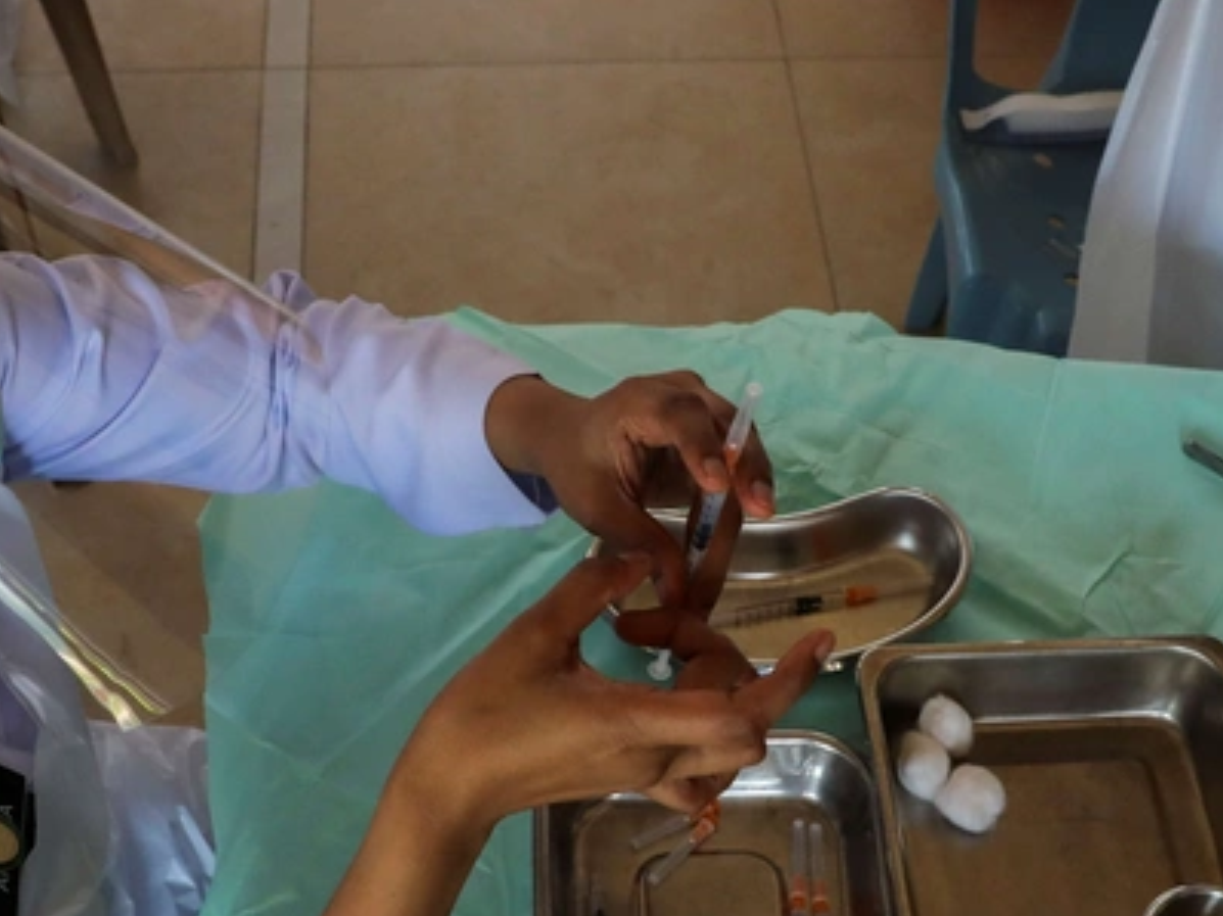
Q1. what is distance of the stainless steel kidney dish @ 838,574 to the camera
Give it in centimeters. Leave out the unit.
A1. 101.1

